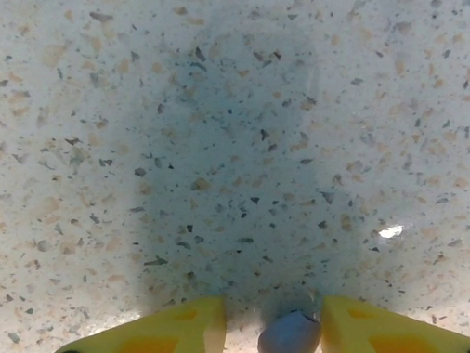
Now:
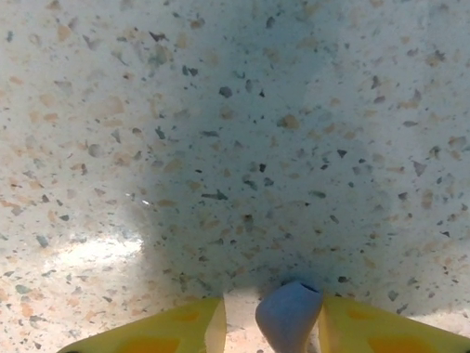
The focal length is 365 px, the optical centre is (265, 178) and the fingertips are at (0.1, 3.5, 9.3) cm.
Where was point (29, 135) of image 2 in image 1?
out of view
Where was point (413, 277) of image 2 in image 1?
[360, 296]
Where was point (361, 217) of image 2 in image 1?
[292, 252]
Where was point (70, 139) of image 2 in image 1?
[19, 241]
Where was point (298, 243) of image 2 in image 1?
[243, 288]
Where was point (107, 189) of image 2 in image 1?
[61, 277]
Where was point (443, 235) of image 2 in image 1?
[373, 251]
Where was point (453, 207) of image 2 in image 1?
[372, 224]
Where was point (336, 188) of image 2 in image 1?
[260, 231]
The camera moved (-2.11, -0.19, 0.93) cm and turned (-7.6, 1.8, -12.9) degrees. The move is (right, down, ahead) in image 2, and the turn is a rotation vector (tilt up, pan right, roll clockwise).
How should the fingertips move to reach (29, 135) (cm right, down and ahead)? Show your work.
Match in image 1: out of view, so can't triangulate
Depth ≈ 7.3 cm
Right of the camera = (x - centre x) · depth / focal length = (29 - 265) · 7.3 / 365 = -4.7 cm
Down from the camera = (y - centre y) · depth / focal length = (135 - 178) · 7.3 / 365 = -0.9 cm
Offset = (right, down, depth) - fingertips = (-4.7, -0.9, 7.3) - (0.1, 3.5, 9.3) = (-4.8, -4.4, -2.0) cm
Between the fingers? no
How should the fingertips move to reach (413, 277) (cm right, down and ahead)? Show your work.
Match in image 1: (360, 296)
Lens distortion: small
Without the rotation = (360, 296) rotated by (7.6, -1.8, 12.9) degrees = (323, 260)
Parallax in x = 323 - 413 = -90 px
Pixels from centre = 323 - 265 = 58 px
Depth = (focal length · move right - pixels from centre · move ahead) / parallax = (365 · (-2.11) - 58 · 0.93) / (-90) = (-770.15 - 53.94) / (-90) = -824.09 / (-90) = 9.2 cm
Right of the camera = (x - centre x) · depth / focal length = (413 - 265) · 9.2 / 365 = 3.7 cm
Down from the camera = (y - centre y) · depth / focal length = (277 - 178) · 9.2 / 365 = 2.5 cm
Offset = (right, down, depth) - fingertips = (3.7, 2.5, 9.2) - (0.1, 3.5, 9.3) = (3.6, -1.0, -0.1) cm
Between the fingers? maybe
